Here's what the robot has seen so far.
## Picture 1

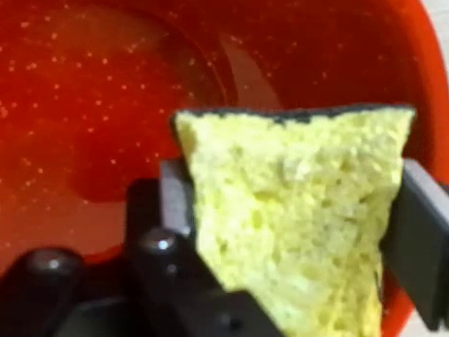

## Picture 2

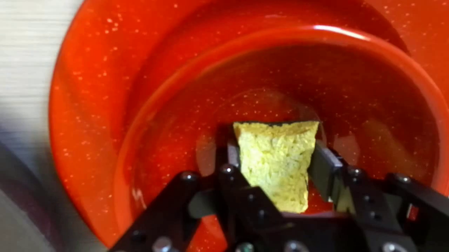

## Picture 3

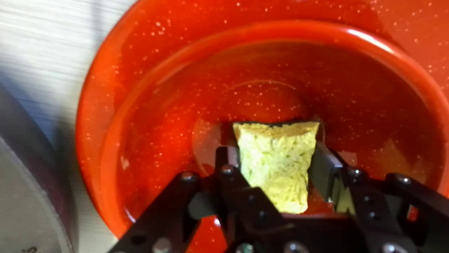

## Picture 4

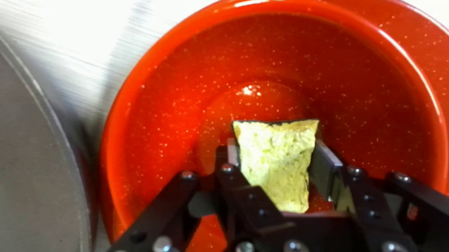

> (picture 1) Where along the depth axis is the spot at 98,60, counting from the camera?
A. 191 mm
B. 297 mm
A
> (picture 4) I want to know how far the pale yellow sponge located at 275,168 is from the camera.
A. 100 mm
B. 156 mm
B
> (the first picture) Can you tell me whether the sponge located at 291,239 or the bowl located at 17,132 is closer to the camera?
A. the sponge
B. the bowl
A
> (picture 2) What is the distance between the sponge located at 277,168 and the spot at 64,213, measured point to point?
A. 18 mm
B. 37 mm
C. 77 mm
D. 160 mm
D
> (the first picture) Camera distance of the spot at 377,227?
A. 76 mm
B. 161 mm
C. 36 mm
B
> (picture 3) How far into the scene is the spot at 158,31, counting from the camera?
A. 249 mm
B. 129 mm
B
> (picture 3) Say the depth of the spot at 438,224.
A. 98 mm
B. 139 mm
A
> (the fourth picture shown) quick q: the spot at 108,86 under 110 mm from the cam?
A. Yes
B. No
B
